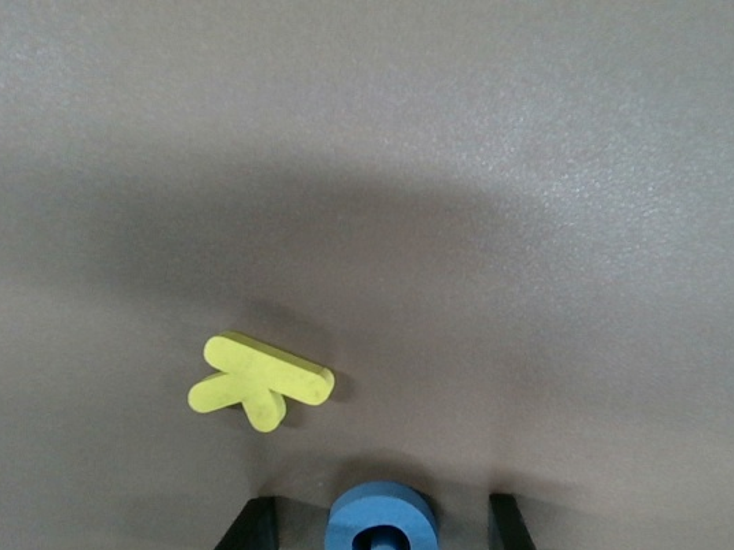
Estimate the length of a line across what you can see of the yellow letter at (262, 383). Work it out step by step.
Real size ≈ 2.1 cm
Edge pixels: (250, 421), (275, 348)
Size in the image = √((275 - 250)² + (421 - 348)²) = 77 px
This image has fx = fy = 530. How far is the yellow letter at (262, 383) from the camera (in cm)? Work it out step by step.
Distance = focal length · real size / size in the image = 530 · 2.1 / 77 = 14.5 cm
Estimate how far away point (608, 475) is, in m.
0.147
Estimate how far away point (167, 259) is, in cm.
13.6
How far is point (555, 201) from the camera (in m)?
0.131
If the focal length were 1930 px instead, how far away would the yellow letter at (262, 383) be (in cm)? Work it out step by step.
Distance = focal length · real size / size in the image = 1930 · 2.1 / 77 = 52.6 cm
